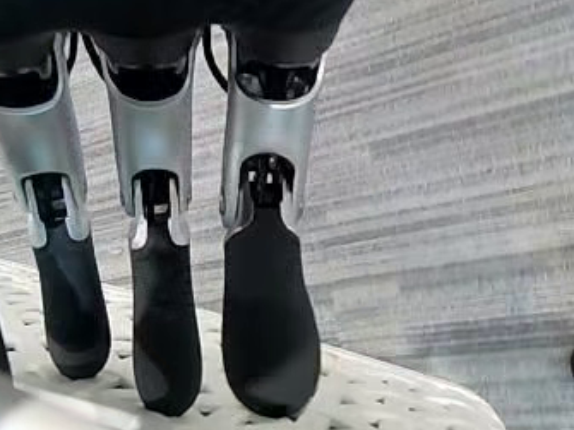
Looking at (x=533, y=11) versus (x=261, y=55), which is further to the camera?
(x=533, y=11)

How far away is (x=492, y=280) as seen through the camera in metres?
0.677

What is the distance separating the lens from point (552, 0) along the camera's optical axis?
0.690m

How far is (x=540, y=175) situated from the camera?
0.670 metres

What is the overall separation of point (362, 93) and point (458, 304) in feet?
1.027

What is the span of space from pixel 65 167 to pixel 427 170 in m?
0.647

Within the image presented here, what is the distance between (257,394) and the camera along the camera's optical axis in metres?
0.110

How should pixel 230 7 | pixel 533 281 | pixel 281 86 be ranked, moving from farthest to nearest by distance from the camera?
pixel 533 281 → pixel 281 86 → pixel 230 7

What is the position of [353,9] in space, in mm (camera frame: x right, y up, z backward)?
(95, 299, -799)

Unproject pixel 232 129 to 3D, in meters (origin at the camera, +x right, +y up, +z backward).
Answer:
(-0.011, 0.017, -0.107)

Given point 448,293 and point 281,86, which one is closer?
point 281,86

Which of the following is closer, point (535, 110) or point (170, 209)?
point (170, 209)

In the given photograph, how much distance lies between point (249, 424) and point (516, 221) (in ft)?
2.067

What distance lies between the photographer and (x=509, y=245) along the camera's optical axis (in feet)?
2.210

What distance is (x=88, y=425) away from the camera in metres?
0.074

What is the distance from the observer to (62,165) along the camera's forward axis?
4.86 inches

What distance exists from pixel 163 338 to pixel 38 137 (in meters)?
0.052

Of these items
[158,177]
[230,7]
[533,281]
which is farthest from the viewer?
[533,281]

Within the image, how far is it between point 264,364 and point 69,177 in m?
0.065

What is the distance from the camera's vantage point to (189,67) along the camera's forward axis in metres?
0.110

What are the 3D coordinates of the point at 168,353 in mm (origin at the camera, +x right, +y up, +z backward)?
(-26, -30, -115)

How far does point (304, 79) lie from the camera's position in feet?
0.323
